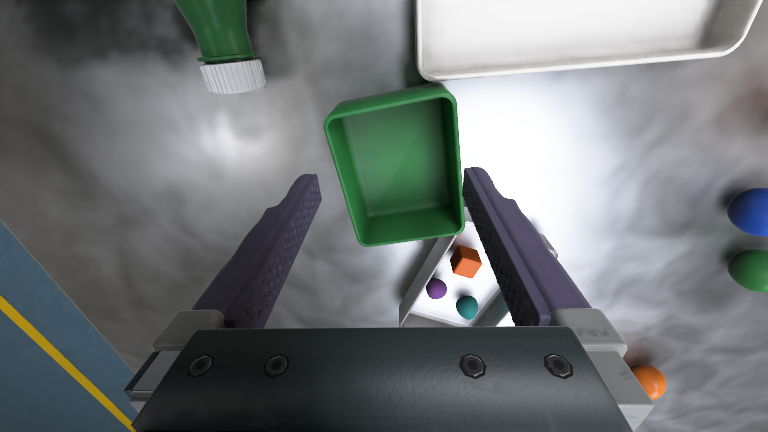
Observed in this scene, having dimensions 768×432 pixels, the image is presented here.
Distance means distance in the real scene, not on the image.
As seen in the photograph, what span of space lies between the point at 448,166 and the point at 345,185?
0.274ft

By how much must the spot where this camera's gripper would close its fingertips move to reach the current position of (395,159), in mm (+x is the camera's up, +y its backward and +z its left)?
(26, -63, -5)

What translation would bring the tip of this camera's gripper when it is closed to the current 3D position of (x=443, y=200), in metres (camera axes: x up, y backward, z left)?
(-0.005, -0.080, -0.046)

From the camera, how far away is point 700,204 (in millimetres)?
244

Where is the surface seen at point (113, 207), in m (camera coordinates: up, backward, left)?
(0.008, -0.267, 0.244)

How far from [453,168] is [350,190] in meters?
0.074

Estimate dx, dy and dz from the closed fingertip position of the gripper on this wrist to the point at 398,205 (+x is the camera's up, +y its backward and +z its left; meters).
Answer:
(-0.009, -0.085, -0.009)

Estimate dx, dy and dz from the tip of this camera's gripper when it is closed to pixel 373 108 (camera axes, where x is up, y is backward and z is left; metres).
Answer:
(0.044, -0.005, 0.010)

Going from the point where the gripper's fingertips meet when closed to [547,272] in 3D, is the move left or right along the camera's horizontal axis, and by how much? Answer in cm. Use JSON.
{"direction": "right", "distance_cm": 4.5}

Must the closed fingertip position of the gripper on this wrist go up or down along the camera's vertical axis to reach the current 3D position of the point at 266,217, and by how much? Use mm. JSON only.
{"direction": "down", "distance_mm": 19}

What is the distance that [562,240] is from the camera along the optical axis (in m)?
0.268

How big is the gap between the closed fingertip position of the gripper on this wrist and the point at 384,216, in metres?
0.088

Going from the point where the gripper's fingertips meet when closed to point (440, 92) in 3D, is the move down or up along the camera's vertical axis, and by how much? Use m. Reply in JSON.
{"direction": "up", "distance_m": 0.052}

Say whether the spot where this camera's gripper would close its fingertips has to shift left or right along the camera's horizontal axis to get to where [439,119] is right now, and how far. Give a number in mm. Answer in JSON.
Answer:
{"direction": "right", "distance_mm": 37}

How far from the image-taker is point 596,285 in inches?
11.59

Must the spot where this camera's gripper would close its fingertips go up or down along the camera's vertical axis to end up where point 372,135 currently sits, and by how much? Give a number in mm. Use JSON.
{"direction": "up", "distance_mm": 42}

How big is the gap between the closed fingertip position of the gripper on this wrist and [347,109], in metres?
0.054

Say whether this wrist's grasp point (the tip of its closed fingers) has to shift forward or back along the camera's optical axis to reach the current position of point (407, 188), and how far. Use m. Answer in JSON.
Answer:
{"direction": "forward", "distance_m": 0.076}

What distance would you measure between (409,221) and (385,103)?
100mm

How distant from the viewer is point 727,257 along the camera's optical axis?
271 millimetres
